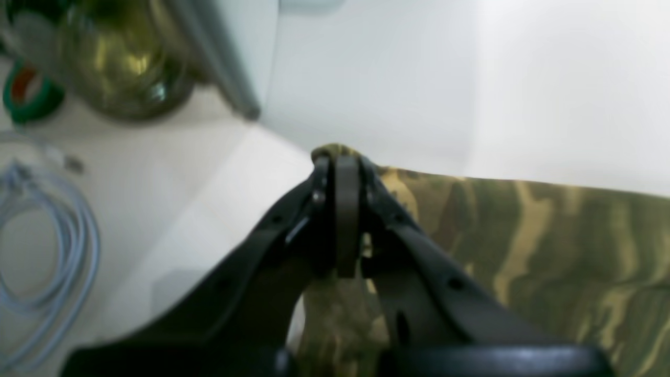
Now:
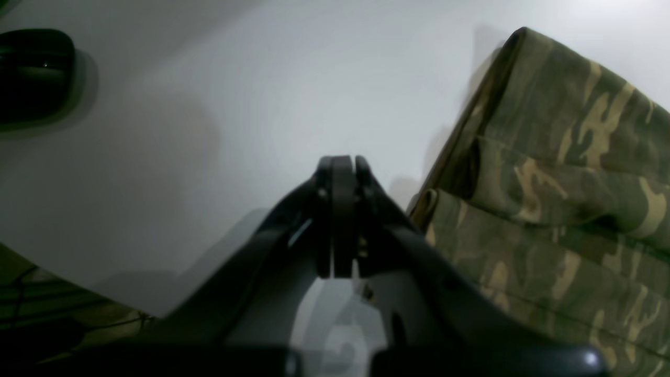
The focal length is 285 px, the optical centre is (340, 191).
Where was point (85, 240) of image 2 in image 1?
out of view
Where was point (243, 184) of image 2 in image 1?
out of view
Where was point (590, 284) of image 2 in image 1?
out of view
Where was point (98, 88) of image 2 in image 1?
out of view
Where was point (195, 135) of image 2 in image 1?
out of view
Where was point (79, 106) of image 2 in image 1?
out of view
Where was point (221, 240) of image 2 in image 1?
out of view
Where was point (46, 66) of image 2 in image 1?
out of view
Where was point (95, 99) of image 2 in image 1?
out of view
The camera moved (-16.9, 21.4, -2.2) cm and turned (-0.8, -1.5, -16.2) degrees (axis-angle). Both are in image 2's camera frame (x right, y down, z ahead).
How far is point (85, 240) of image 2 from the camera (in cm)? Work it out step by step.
Match in image 1: out of view, so can't triangulate
Estimated depth ≈ 18.5 cm
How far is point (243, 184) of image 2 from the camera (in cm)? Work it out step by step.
Match in image 1: out of view, so can't triangulate
Estimated depth ≈ 19.4 cm
